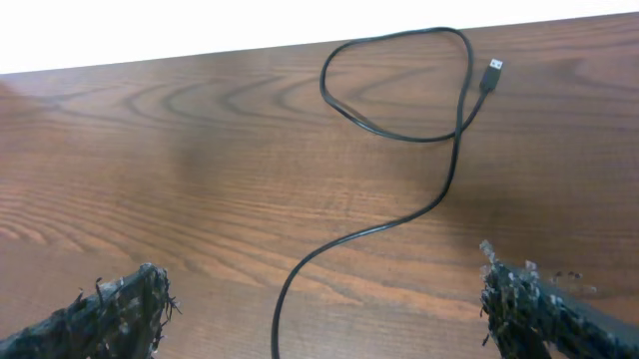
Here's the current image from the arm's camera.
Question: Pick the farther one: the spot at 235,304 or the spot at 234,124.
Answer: spot at 234,124

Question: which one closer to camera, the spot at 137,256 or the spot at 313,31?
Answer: spot at 137,256

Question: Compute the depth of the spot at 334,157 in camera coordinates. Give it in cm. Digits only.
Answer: 37.9

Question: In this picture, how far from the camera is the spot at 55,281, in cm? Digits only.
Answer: 41.6

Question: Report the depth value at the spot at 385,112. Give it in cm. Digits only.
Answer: 38.7

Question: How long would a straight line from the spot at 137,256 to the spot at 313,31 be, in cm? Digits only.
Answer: 38.2

